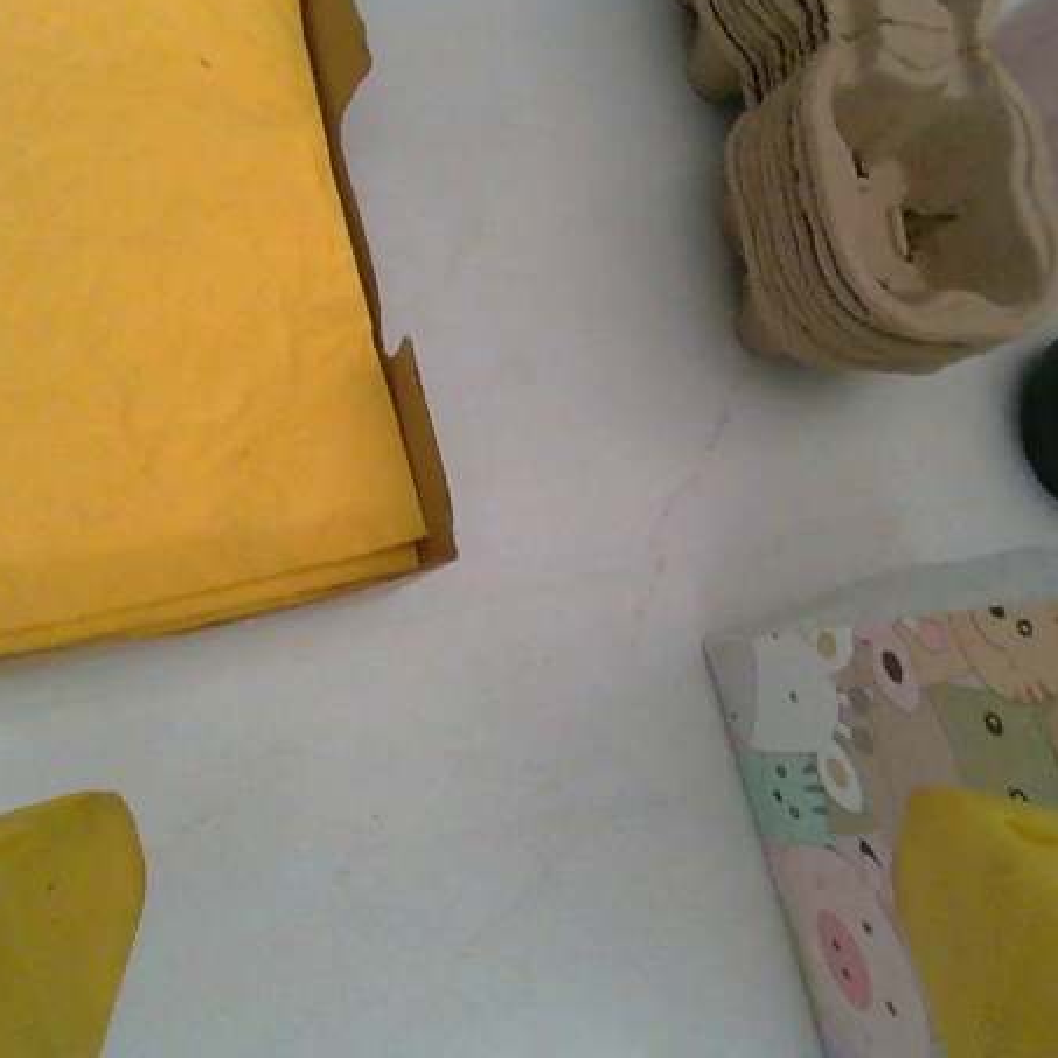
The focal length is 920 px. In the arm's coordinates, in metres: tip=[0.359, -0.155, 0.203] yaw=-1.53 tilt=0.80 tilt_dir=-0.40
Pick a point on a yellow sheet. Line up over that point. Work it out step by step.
Yellow sheet: at (71, 402)
Going straight down, the gripper lands at: (255, 777)
Offset right in the image: about -0.056 m
Offset up in the image: about 0.095 m
Image right, in the arm's axes = (cos(yaw), sin(yaw)) = (cos(-1.53), sin(-1.53)) = (0.041, -0.999)
Image up, in the arm's axes = (-sin(yaw), cos(yaw)) = (0.999, 0.041)
Move = offset right * image right + offset up * image up = -0.056 * (0.041, -0.999) + 0.095 * (0.999, 0.041) = (0.093, 0.060) m
Target = tip + move = (0.359, -0.155) + (0.093, 0.060) = (0.452, -0.095) m
Distance to move = sqrt(0.093^2 + 0.060^2) = 0.111 m
Lined up before the move (within 0.02 m)? 0.111 >= 0.02, so no
